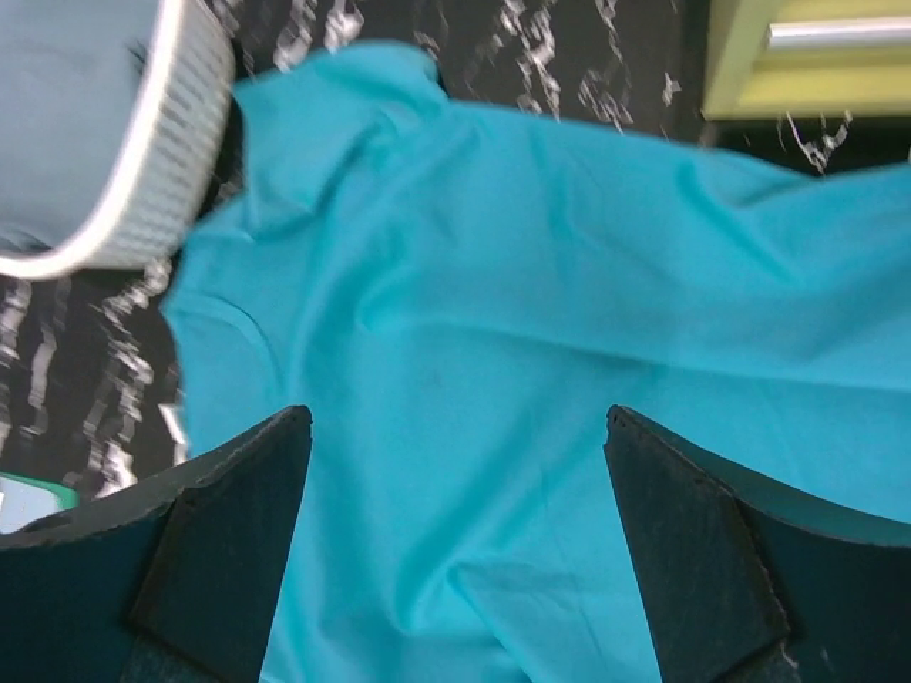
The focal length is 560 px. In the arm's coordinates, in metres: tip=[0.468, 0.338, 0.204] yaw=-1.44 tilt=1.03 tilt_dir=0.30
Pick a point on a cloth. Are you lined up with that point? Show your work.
Cloth: pixel (453, 276)
Spot straight below the gripper: (545, 422)
Gap right in the picture ≈ -0.053 m
Gap up in the picture ≈ 0.089 m
Picture right, in the arm's axes = (cos(yaw), sin(yaw)) = (cos(-1.44), sin(-1.44)) = (0.130, -0.991)
Picture up, in the arm's axes = (-sin(yaw), cos(yaw)) = (0.991, 0.130)
Move = gap right * picture right + gap up * picture up = -0.053 * (0.130, -0.991) + 0.089 * (0.991, 0.130) = (0.081, 0.064) m
Target = tip + move = (0.468, 0.338) + (0.081, 0.064) = (0.549, 0.402) m
Length of the move = sqrt(0.081^2 + 0.064^2) = 0.103 m
Lined up (within 0.02 m)? 0.103 >= 0.02, so no
